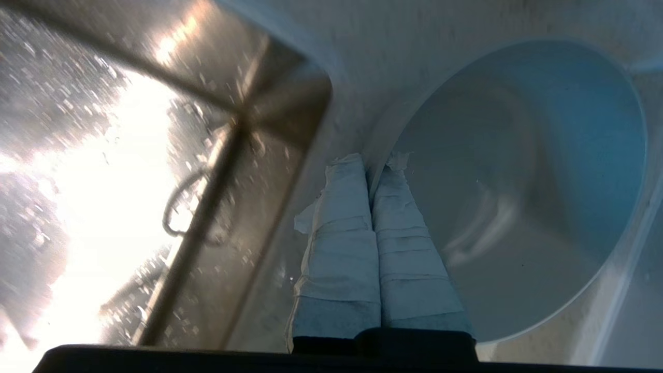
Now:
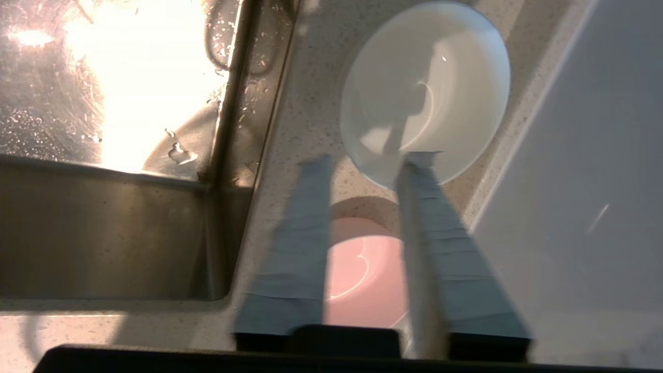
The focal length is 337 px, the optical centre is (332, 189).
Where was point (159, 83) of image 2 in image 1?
[63, 321]
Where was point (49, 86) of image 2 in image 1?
out of view
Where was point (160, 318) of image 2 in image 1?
out of view
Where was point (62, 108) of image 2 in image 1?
out of view
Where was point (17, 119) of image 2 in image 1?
out of view
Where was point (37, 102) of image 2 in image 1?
out of view
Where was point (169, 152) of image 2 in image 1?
out of view
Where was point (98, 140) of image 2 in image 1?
out of view
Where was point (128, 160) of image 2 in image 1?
out of view
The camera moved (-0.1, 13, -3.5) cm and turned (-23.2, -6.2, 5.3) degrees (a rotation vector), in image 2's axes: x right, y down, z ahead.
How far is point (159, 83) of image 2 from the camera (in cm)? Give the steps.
In image 1: (63, 321)
Lens distortion: small
Without the rotation = (63, 321) rotated by (23.2, 6.2, -5.3) degrees = (141, 193)
Parallax in y = 193 - 83 = 110 px
Pixels from centre = 193 - 189 = 4 px
Depth = (focal length * move down - pixels from centre * move ahead) / parallax = (337 * 13 - 4 * (-3.5)) / 110 = (4381 - (-14)) / 110 = 4395 / 110 = 40.0 cm
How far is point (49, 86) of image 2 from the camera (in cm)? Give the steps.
In image 1: out of view, so can't triangulate
Depth by eye ~ 36.7 cm
